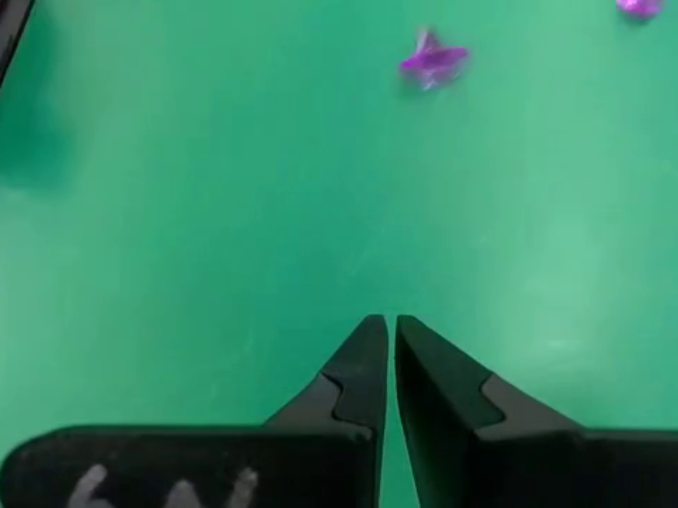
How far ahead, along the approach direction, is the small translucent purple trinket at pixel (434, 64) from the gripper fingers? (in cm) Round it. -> 8 cm
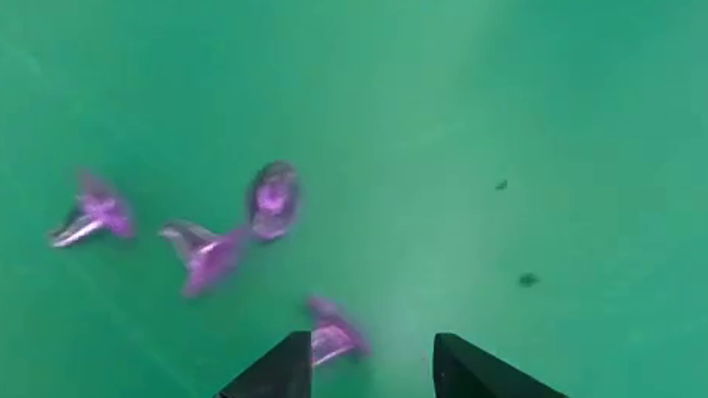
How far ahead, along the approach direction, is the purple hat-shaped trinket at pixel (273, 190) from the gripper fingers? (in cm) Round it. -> 5 cm
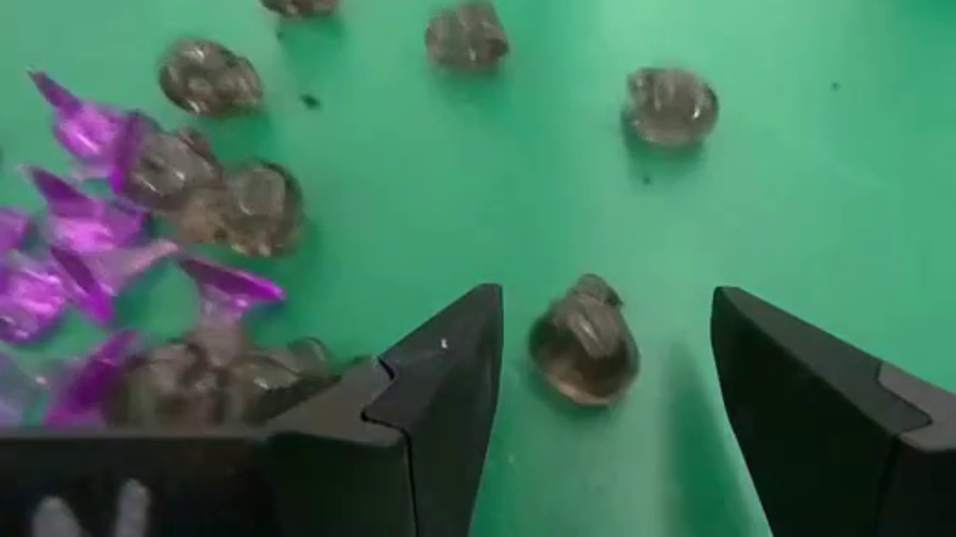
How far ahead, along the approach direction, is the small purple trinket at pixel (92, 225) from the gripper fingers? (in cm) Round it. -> 3 cm
